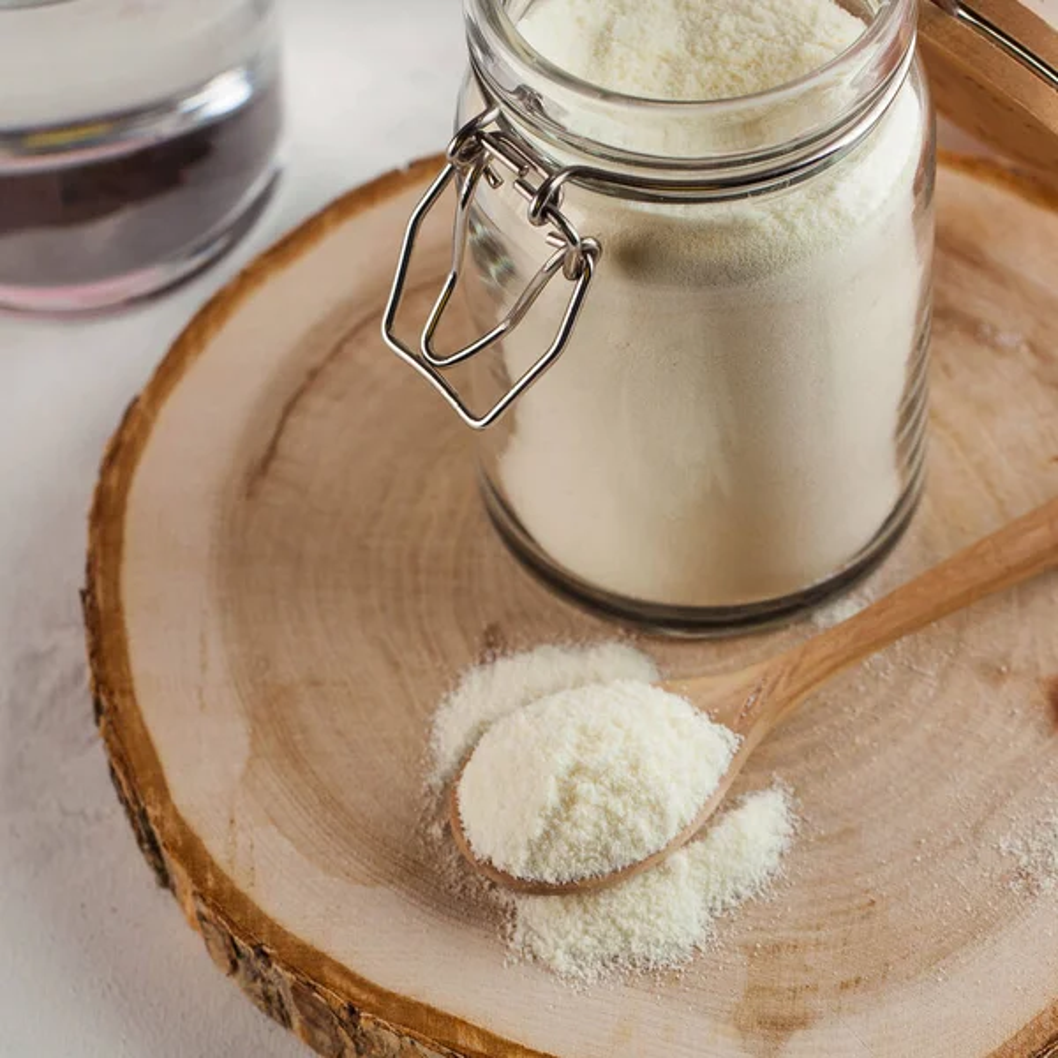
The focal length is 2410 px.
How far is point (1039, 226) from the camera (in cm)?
54.1
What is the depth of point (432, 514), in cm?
51.2
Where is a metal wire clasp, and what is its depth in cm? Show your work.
Position in the image: (542, 210)
Endpoints: (468, 422), (496, 111)
Apparent size = sqrt((496 - 468)^2 + (422 - 111)^2) = 312 px
Physical size: about 5.3 cm
Distance from the camera = focal length * physical size / apparent size = 2410 * 5.3 / 312 = 40.9 cm
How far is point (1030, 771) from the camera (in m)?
0.46
